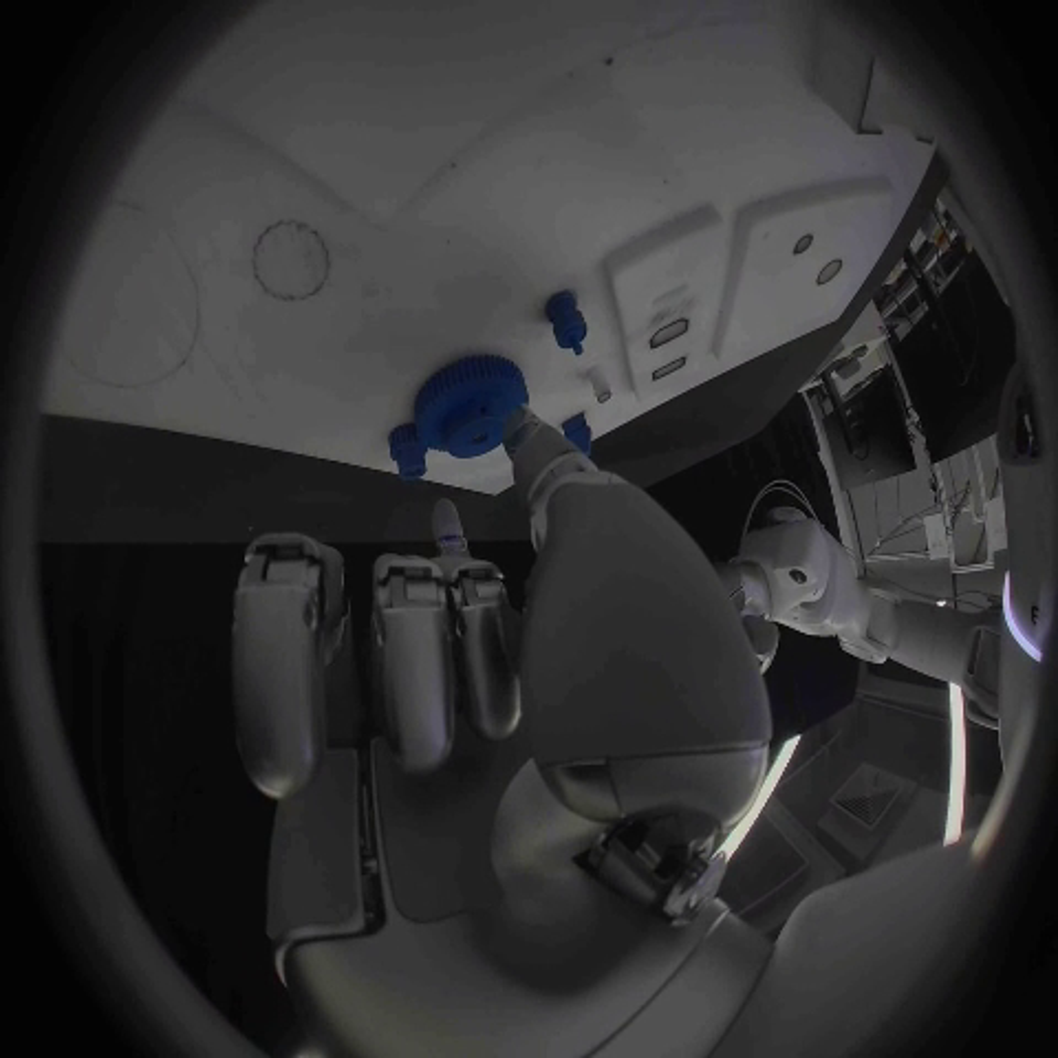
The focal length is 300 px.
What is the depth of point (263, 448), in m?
0.116
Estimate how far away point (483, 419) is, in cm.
14.0
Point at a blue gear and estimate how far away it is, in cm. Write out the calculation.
Position in the image: (463, 408)
Edge pixels: (439, 448), (500, 357)
Span in pixels = √((500 − 439)² + (448 − 357)²) = 110 px
Actual span ≈ 4.9 cm
Distance = focal length × actual span ÷ span in pixels = 300 × 4.9 ÷ 110 = 13.4 cm
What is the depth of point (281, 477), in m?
0.144
